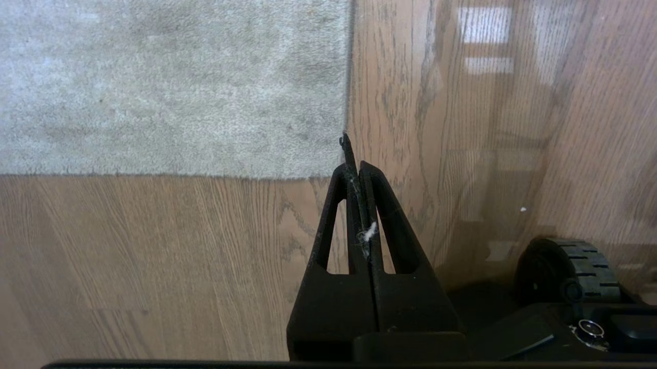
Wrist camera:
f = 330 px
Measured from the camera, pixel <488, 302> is 52.7 cm away.
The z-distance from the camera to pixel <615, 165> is 48.1 cm.
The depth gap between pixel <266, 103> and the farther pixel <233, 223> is 10.5 cm.
